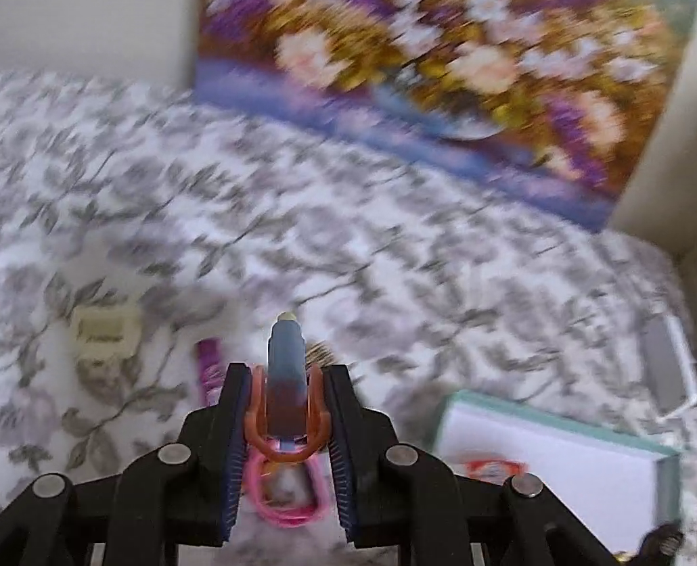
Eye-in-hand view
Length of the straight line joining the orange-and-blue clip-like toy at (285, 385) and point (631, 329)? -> 48.8 centimeters
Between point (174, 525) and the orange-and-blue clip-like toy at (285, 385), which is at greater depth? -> the orange-and-blue clip-like toy at (285, 385)
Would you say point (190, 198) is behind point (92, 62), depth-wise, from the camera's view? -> no
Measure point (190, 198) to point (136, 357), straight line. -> 18.2 centimeters
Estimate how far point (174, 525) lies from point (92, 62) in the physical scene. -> 70.7 centimeters
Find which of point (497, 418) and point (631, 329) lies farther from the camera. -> point (631, 329)
